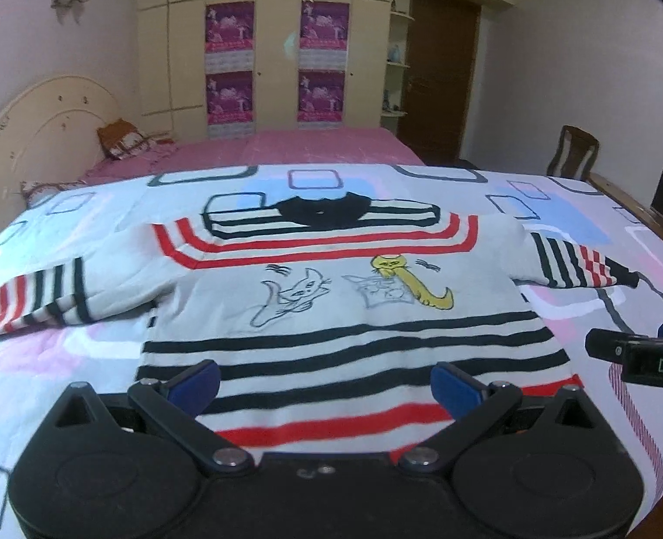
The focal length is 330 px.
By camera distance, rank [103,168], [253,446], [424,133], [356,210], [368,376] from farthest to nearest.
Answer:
[424,133], [103,168], [356,210], [368,376], [253,446]

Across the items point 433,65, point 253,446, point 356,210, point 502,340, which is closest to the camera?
point 253,446

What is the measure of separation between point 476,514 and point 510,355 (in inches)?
11.52

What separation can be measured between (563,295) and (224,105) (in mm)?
2666

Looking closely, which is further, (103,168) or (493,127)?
(493,127)

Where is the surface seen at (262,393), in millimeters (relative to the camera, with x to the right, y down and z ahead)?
(-56, 100, 246)

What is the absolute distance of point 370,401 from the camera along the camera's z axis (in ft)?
0.793

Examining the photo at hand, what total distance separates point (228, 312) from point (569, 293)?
466mm

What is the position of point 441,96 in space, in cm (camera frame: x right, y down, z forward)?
(116.7, -187.1, 298.5)

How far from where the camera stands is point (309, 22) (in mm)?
2037

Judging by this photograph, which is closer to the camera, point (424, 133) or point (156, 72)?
point (156, 72)

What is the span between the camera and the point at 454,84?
291.6 cm

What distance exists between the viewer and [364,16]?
206.2cm

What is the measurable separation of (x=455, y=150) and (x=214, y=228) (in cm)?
360.9

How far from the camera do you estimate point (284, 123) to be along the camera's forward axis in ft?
8.275

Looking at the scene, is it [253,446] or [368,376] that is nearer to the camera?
[253,446]

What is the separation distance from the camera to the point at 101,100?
144.1 centimetres

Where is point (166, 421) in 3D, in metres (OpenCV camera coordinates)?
(-0.041, 0.037, 0.067)

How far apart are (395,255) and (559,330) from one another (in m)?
0.241

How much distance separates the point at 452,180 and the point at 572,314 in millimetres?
454

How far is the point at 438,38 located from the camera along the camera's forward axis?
2.581 m

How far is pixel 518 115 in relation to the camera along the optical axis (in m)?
2.476

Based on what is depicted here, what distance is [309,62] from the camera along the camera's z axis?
2.251m
